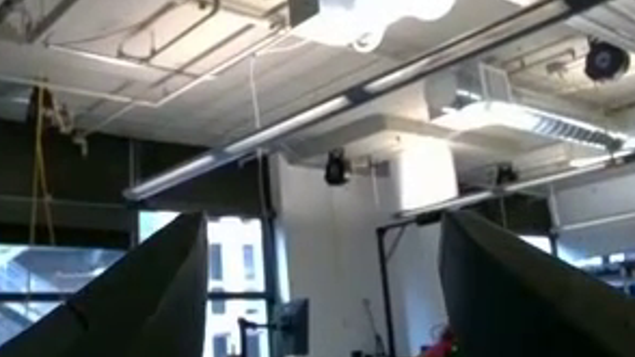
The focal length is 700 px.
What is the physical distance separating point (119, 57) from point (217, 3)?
0.725 metres

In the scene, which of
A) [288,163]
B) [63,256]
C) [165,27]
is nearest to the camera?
[165,27]

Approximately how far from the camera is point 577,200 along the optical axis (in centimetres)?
506.1

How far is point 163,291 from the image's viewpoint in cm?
7.7

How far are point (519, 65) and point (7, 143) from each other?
3190 mm

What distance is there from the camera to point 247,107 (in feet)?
14.906

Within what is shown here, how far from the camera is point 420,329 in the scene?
485.8cm

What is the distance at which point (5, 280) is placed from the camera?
4.155 m

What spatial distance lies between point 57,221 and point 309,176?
174.0 centimetres

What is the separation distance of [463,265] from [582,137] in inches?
185.06

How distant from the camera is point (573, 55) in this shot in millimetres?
4128

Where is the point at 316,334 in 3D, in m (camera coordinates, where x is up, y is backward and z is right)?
(-0.992, -4.618, -0.015)

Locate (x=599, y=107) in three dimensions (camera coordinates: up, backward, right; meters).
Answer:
(0.464, -4.607, 1.804)

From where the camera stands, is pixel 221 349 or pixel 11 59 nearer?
pixel 11 59

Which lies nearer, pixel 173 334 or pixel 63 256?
pixel 173 334

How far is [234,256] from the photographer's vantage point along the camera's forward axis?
475.3 centimetres

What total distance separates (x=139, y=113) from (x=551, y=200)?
2943 millimetres

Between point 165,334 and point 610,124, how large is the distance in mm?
4901

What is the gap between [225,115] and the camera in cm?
461.9

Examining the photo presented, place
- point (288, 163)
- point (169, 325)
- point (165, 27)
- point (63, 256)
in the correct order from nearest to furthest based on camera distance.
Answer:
point (169, 325), point (165, 27), point (63, 256), point (288, 163)

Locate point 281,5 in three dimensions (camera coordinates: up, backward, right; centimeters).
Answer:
(88.4, -354.7, -18.5)

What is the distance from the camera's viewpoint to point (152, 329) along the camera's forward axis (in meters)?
0.069
